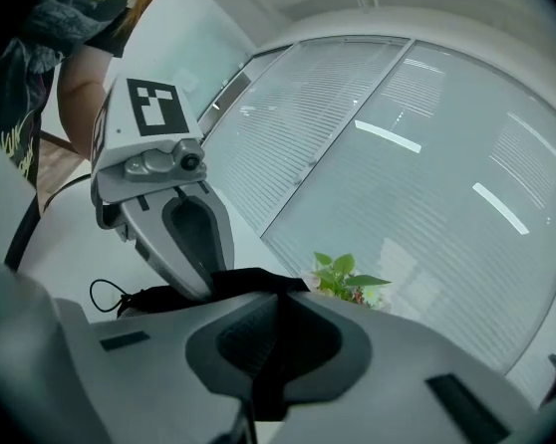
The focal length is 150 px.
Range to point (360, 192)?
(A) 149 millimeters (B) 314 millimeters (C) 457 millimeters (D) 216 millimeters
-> (C)
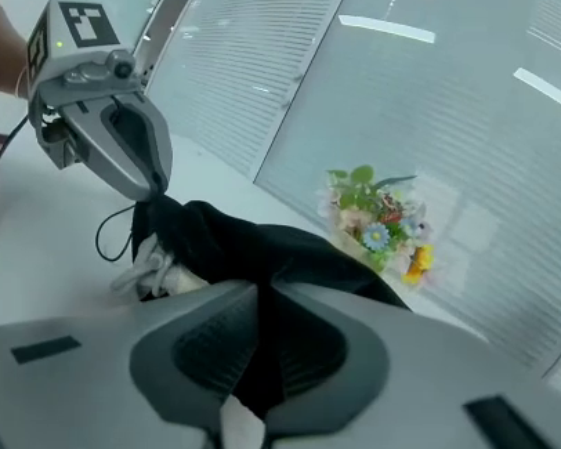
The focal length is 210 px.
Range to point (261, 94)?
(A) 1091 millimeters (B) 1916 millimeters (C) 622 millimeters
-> (C)
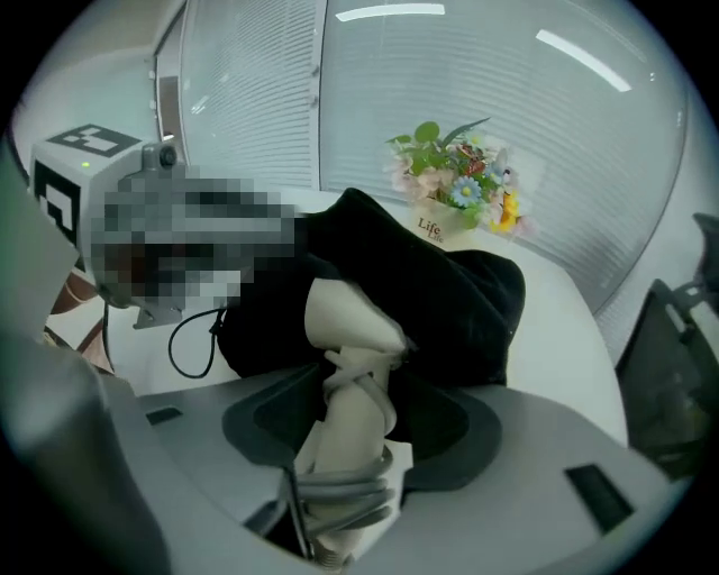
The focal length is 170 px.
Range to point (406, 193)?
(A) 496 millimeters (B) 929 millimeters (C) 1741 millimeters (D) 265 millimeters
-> (D)
